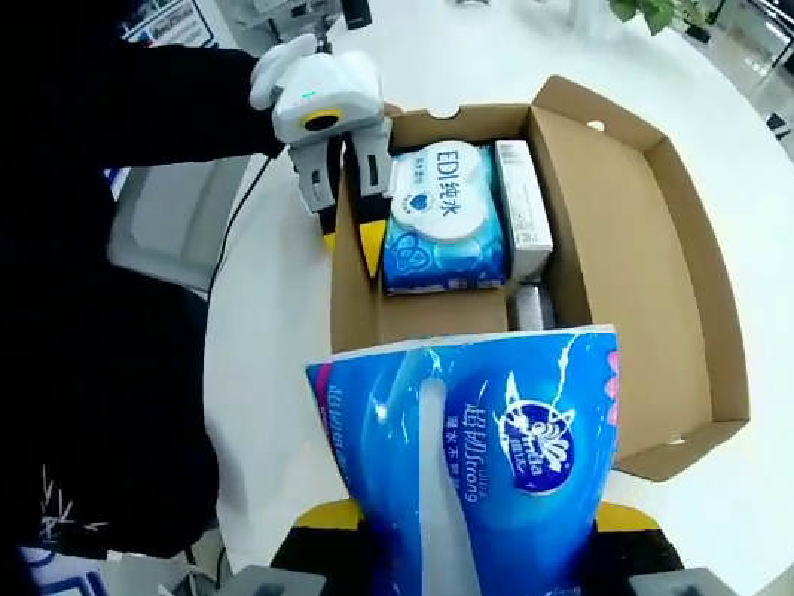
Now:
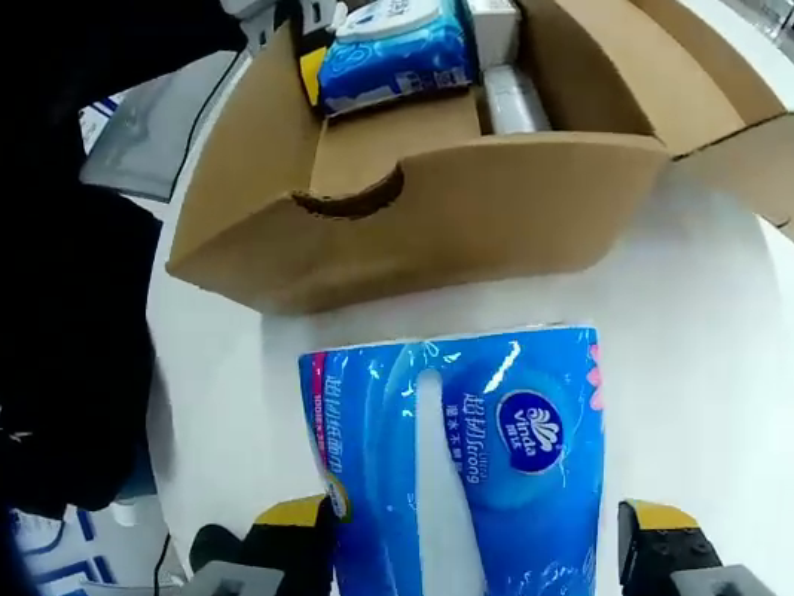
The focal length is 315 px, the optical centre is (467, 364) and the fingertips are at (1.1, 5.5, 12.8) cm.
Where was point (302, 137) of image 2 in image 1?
[368, 313]
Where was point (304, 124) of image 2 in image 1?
[367, 297]
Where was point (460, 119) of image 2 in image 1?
[491, 320]
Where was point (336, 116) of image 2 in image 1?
[393, 295]
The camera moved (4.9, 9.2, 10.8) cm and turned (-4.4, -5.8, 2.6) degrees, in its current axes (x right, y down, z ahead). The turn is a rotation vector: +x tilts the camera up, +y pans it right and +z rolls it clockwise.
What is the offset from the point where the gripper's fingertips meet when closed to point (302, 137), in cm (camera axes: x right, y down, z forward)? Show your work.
Same point in image 1: (368, 313)
Lens distortion: too large to triangulate
Depth by eye ~ 14.3 cm
Right of the camera ~ -10.8 cm
Down from the camera ~ -14.8 cm
From the fingertips = (right, down, depth) - fingertips = (-10.8, -14.8, 14.3) - (1.1, 5.5, 12.8) = (-11.9, -20.3, 1.5) cm
If I closed now, would that point be between the fingertips? no
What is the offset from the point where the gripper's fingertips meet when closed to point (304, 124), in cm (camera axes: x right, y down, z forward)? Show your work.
Same point in image 1: (367, 297)
Lens distortion: too large to triangulate
Depth by eye ~ 14.3 cm
Right of the camera ~ -11.0 cm
Down from the camera ~ -16.2 cm
From the fingertips = (right, down, depth) - fingertips = (-11.0, -16.2, 14.3) - (1.1, 5.5, 12.8) = (-12.1, -21.7, 1.5) cm
If I closed now, would that point be between the fingertips? no
